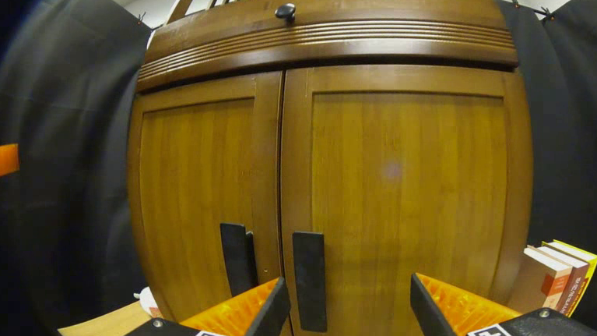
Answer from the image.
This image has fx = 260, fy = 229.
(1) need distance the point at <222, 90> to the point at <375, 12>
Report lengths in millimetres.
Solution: 213
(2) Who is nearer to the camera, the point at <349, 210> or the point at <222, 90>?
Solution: point at <349, 210>
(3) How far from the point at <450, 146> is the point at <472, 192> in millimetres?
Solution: 61
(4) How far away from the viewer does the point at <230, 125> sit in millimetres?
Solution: 284
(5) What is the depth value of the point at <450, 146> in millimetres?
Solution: 215
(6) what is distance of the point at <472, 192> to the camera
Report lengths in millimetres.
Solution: 208
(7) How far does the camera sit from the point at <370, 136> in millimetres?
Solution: 237
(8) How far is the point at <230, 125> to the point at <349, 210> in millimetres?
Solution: 172
